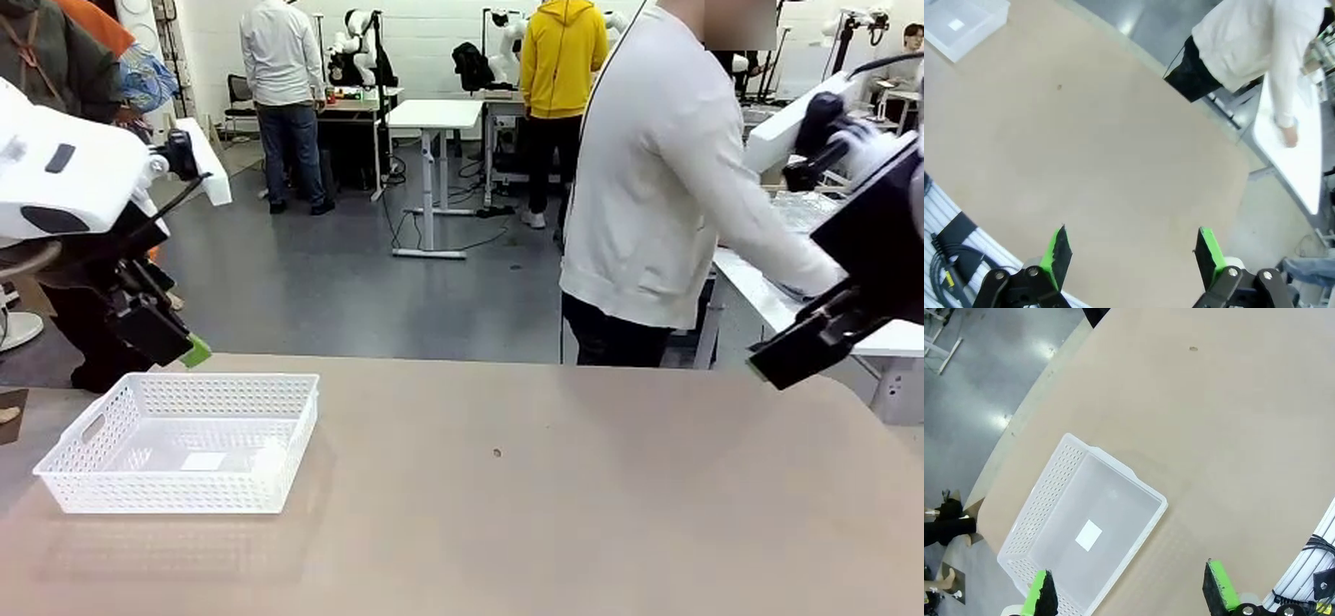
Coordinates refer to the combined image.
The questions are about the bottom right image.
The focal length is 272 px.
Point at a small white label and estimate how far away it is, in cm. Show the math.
Pixel: (1088, 535)
Endpoints: (1080, 546), (1096, 525)
Span in the image = sqrt((1096 - 1080)^2 + (546 - 525)^2) = 26 px
True span ≈ 5.0 cm
Depth = focal length * true span / span in the image = 272 * 5.0 / 26 = 52.3 cm
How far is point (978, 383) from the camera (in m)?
1.994
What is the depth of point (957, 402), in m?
2.079
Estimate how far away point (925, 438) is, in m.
2.239
